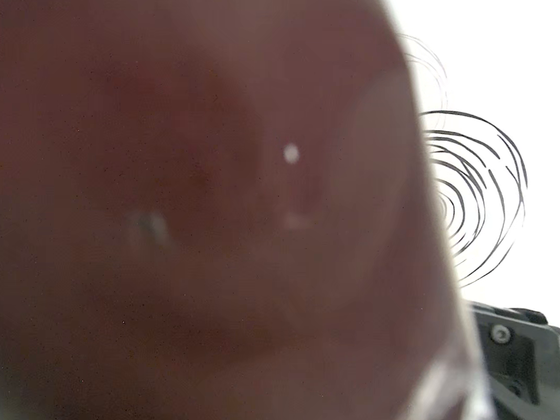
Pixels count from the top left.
[request] So how far away from us is pixel (450, 33) in this picture? (in inches) Format: JSON
[reply] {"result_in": 23.0}
[request] What's the distance to pixel (450, 92) from the camera position? (in inches) Format: JSON
[reply] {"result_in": 23.9}
[request] Pixel (481, 225) and pixel (219, 418): which is further from the camera? Format: JSON
[reply] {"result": "pixel (481, 225)"}
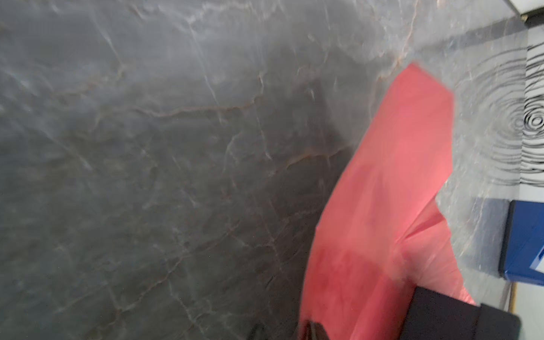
[request] So how far away from us is pixel (253, 11) in this picture? (in inches) Format: JSON
[reply] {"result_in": 4.6}
[request] What's the distance to pixel (175, 170) from the camera position? (in inches) Format: JSON
[reply] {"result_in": 3.8}
[request] Pixel (100, 198) and pixel (225, 184): which is further from the camera? Format: JSON
[reply] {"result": "pixel (225, 184)"}
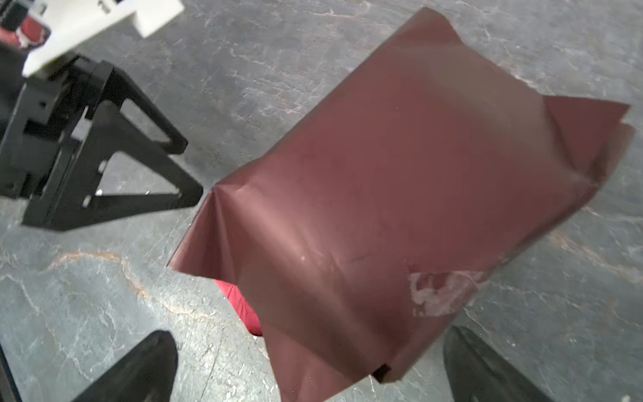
[request] So how far away from us is pixel (578, 22) in this picture? (in inches) Format: JSON
[reply] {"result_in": 10.5}
[request] What's the distance to pixel (303, 131) from the camera position? (in inches) Format: JSON
[reply] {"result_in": 7.0}
[request] Pixel (293, 184) and pixel (8, 334): which is further from the camera? Format: JSON
[reply] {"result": "pixel (8, 334)"}
